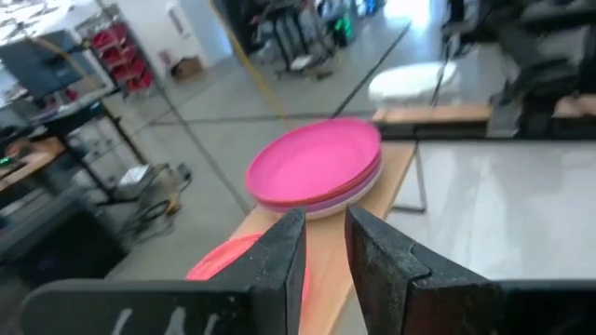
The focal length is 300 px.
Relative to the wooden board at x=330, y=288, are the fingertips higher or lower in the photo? Higher.
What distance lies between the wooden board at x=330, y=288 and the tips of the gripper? 22.4 cm.
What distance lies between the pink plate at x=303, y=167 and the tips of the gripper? 35.1 cm.
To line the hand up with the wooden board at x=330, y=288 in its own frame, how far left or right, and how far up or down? 2.0 cm to the right and 16.4 cm down.
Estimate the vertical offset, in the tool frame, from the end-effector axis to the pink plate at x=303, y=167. 9.8 cm down.
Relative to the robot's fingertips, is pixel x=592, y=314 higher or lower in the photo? Lower.
